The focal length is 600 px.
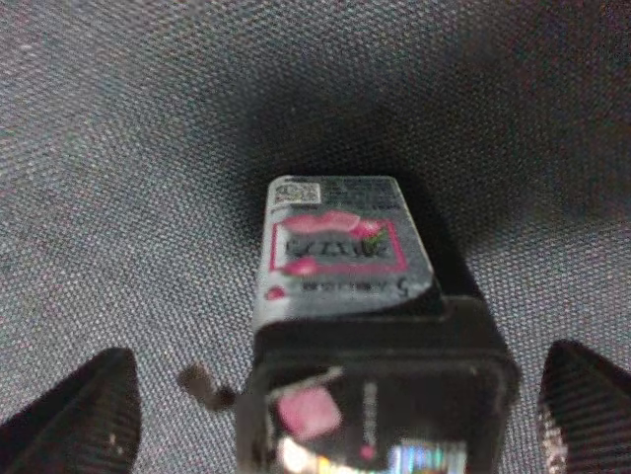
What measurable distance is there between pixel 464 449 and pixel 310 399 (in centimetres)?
2.7

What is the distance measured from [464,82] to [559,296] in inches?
2.80

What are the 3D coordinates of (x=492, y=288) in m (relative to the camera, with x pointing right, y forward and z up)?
(0.052, 0.174, -0.016)

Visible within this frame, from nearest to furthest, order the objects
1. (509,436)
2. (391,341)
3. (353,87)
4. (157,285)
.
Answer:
(391,341) < (353,87) < (157,285) < (509,436)

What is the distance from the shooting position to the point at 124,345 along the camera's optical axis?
0.180 metres

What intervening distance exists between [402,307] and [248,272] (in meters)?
0.079

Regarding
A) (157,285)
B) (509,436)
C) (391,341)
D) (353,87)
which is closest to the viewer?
(391,341)

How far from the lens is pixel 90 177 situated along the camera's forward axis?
0.515 feet

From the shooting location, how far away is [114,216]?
162 millimetres

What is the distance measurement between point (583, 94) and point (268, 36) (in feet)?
0.258

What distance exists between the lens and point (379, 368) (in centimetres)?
9.1

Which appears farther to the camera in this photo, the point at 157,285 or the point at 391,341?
the point at 157,285

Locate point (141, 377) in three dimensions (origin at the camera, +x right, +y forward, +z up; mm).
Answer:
(-53, 185, -44)

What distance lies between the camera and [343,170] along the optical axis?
0.157 meters

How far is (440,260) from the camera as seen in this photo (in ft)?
0.375

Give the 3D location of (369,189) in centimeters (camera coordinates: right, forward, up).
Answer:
(1.3, 14.5, 1.1)

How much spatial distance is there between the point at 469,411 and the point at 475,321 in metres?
0.014

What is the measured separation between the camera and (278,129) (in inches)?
5.99

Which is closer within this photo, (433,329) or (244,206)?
(433,329)

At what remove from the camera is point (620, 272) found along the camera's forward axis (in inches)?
6.81

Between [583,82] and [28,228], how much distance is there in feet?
0.484

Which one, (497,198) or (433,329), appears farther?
(497,198)

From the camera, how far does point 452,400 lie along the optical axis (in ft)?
0.305
